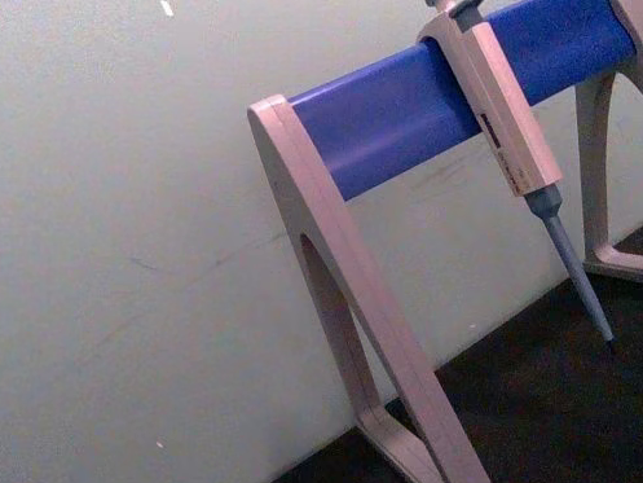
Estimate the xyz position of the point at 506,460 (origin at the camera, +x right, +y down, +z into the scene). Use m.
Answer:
(0.095, 0.112, 0.264)

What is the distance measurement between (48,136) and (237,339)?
199 millimetres

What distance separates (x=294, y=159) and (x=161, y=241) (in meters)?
0.219

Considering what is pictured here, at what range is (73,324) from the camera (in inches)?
14.29

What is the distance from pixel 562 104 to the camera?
0.440 metres

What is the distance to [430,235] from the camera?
43.0 cm

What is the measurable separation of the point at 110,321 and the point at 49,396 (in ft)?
0.228

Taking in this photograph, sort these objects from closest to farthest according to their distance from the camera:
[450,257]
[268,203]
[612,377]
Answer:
[612,377] → [268,203] → [450,257]

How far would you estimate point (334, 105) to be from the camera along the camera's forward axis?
19.4cm

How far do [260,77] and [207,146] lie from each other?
62mm

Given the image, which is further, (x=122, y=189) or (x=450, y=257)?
(x=450, y=257)

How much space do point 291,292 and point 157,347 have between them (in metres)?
0.110

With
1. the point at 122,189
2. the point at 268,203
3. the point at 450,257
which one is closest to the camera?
the point at 122,189

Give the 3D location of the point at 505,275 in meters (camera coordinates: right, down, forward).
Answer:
(0.166, 0.030, 0.460)

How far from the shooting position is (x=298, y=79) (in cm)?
36.6

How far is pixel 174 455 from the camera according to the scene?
0.414m

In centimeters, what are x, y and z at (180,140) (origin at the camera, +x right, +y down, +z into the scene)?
(-9.8, -7.0, 35.3)

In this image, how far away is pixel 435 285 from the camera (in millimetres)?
441

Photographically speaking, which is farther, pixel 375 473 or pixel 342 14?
pixel 342 14

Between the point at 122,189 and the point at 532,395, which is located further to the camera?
the point at 122,189

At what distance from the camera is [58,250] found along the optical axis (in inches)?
13.65

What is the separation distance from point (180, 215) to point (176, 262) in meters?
0.035

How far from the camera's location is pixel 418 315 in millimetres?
441
